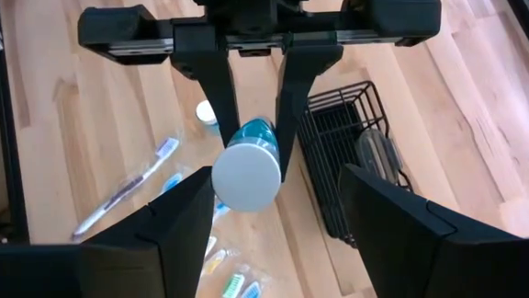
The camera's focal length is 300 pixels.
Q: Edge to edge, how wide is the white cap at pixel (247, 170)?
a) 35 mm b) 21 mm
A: b
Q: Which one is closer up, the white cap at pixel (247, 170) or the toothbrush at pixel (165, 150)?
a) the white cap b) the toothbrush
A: a
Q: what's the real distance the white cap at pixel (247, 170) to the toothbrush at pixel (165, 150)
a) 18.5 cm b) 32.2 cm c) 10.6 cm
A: b
